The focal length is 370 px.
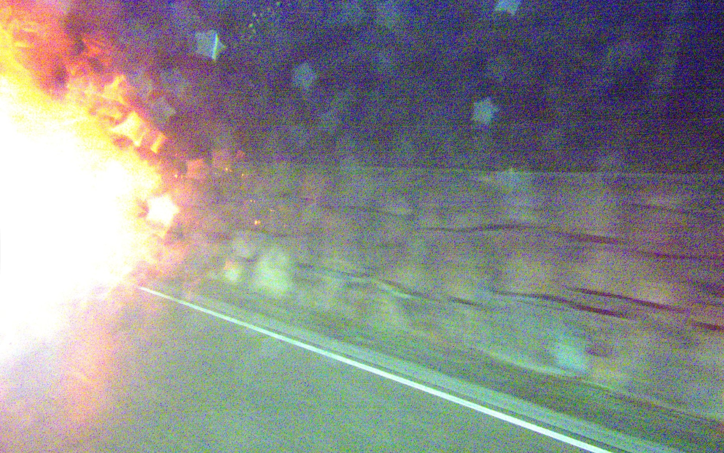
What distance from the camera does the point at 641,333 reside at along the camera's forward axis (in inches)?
164

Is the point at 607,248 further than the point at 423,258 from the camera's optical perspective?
No

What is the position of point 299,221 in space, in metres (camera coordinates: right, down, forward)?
(-1.19, -0.28, 6.93)

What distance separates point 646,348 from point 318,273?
4.63 meters

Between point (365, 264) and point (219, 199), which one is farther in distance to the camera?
point (219, 199)

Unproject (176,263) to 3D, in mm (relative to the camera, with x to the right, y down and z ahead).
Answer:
(-4243, 579, 8438)

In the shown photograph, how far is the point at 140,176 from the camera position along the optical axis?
32.5 ft

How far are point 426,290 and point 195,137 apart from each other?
12363 millimetres

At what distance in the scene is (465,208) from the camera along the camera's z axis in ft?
17.9

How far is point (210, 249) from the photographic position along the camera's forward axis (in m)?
7.91

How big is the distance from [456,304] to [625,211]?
7.77 ft

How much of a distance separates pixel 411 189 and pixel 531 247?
1980 millimetres

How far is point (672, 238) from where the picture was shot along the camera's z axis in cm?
419

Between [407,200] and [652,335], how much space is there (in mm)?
3494

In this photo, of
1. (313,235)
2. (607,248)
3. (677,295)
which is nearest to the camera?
(677,295)

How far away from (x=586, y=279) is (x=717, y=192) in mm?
1606

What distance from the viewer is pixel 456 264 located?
17.6 feet

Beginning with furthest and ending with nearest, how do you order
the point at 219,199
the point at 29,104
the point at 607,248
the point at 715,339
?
the point at 29,104, the point at 219,199, the point at 607,248, the point at 715,339

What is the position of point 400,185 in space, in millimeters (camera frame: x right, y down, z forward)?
(595, -806, 6038)

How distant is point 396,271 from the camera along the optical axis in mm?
5794

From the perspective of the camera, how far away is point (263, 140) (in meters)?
12.9

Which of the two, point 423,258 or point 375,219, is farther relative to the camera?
point 375,219

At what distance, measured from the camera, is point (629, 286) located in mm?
4318
